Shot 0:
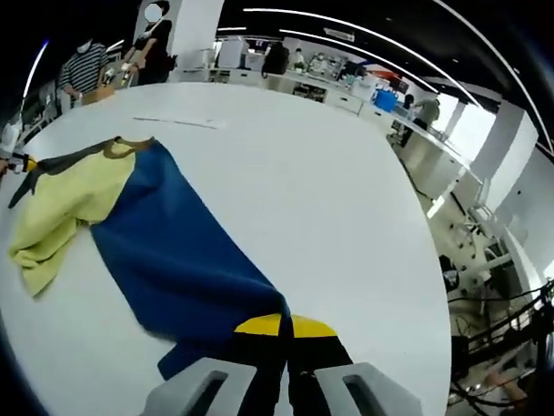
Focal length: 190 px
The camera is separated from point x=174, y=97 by 55 cm.
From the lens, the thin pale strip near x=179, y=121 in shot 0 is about 38 cm away.
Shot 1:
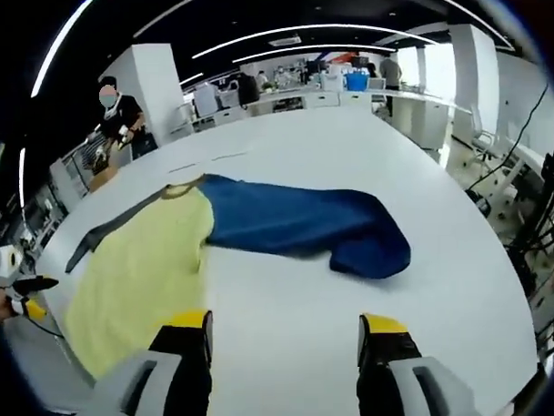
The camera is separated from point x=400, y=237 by 16 cm.
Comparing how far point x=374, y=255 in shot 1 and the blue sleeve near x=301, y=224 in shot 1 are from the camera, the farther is the blue sleeve near x=301, y=224 in shot 1.
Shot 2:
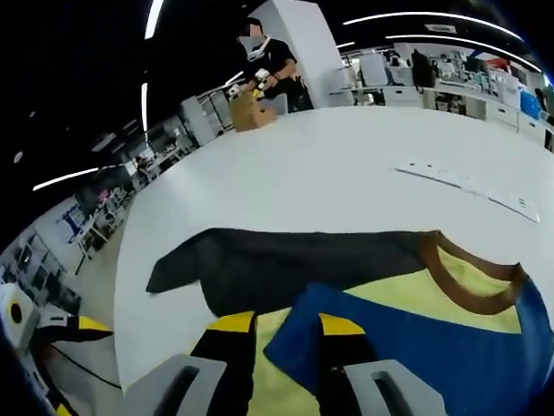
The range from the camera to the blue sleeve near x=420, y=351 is 8 cm.
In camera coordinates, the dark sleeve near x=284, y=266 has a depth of 21 cm.
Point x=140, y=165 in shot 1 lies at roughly 88 cm from the camera.
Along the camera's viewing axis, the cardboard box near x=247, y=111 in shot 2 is 103 cm out.
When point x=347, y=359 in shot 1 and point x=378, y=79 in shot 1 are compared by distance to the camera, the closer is point x=347, y=359 in shot 1.
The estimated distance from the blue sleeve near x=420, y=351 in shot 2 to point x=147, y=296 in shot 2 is 37 cm.
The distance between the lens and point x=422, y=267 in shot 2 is 14 cm.
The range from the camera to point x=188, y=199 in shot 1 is 31 cm.
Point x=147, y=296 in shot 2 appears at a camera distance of 25 cm.
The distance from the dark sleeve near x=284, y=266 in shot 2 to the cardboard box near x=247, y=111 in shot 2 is 106 cm.
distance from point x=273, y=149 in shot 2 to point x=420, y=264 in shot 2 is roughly 54 cm
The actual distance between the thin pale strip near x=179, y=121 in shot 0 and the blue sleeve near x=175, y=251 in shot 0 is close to 36 cm.
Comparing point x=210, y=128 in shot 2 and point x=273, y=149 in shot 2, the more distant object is point x=210, y=128 in shot 2.
